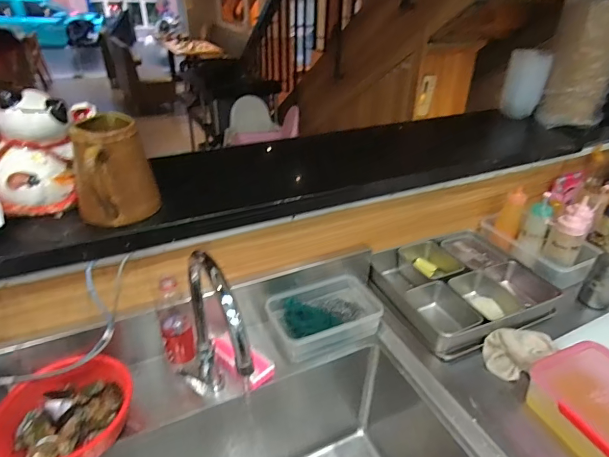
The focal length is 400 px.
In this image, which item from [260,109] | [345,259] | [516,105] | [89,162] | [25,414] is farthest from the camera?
[260,109]

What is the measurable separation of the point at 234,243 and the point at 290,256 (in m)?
0.15

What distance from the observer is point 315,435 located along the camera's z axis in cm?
93.3

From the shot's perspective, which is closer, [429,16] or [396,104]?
[429,16]

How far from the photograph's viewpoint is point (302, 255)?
0.89 m

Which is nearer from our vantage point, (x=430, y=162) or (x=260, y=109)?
(x=430, y=162)

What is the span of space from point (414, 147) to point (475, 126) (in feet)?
0.96

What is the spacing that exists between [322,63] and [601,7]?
59.36 inches

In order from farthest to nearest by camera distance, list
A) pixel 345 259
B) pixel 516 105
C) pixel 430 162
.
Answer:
pixel 430 162
pixel 516 105
pixel 345 259

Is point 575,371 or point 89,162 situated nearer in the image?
point 89,162

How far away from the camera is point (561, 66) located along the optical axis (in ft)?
3.66

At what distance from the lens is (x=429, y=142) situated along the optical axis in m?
1.62

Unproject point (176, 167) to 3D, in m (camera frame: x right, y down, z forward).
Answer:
(-0.375, -0.180, 1.169)

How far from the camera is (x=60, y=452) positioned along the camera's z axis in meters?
0.61

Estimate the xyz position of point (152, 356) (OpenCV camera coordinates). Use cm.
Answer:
(-31.3, 26.3, 82.5)

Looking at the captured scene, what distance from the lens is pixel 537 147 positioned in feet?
4.08

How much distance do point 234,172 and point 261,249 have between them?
31.55 inches

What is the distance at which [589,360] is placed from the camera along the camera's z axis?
693 mm

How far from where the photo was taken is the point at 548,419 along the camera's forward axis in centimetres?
67.2

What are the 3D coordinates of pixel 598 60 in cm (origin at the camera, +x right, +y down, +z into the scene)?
(78.5, -44.9, 106.8)

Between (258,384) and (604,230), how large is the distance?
1.02 m

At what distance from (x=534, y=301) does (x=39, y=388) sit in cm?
101.9

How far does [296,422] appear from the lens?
0.93 meters
